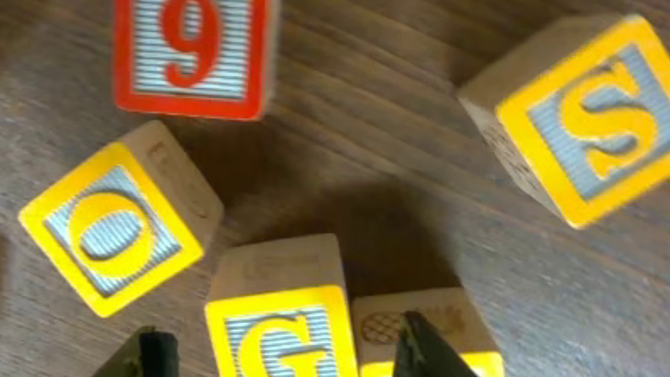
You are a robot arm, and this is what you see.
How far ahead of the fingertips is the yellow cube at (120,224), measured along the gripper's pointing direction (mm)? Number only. 29
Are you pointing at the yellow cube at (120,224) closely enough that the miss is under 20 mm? no
